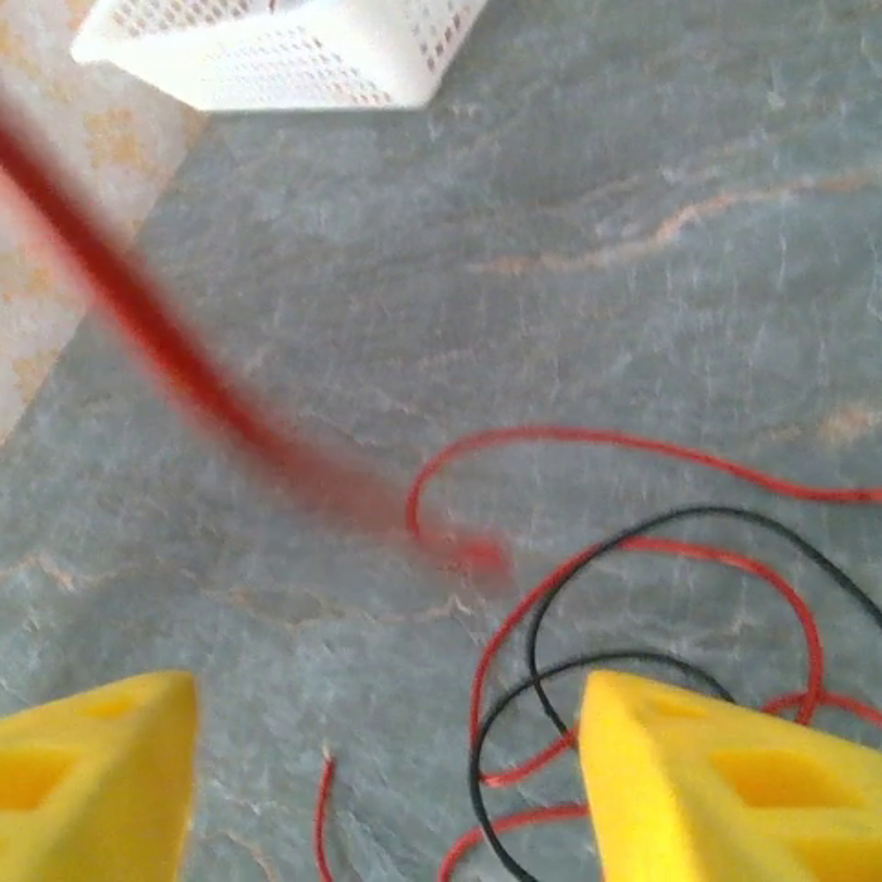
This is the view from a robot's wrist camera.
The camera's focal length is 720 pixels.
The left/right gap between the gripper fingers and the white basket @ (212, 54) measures four inches left.
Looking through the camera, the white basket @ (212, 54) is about seventeen inches away.
